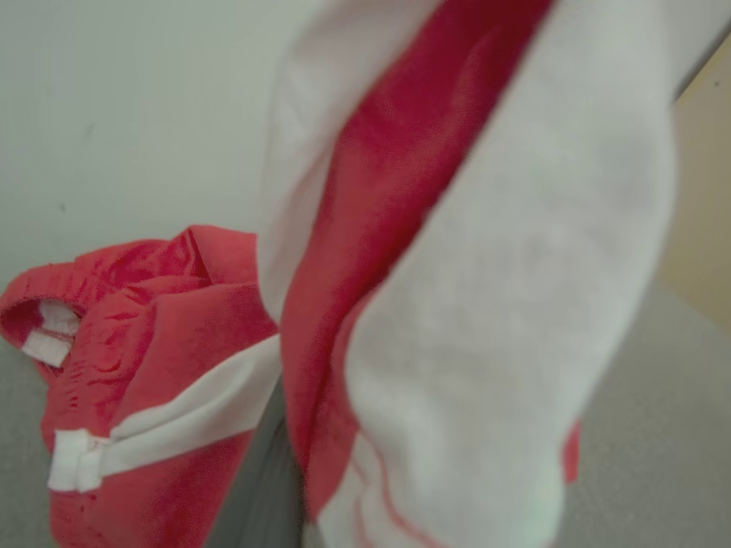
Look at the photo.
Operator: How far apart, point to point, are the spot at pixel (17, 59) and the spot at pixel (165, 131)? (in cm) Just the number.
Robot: 13.3
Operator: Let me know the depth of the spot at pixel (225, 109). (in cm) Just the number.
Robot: 40.9
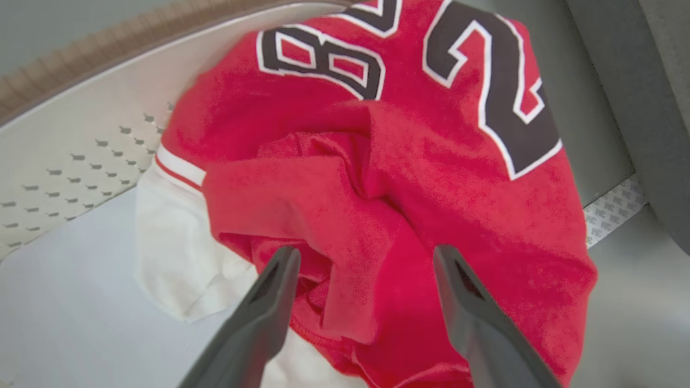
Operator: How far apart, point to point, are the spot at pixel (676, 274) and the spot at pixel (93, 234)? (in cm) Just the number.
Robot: 57.8
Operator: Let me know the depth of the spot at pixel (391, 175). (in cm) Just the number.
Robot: 13.5
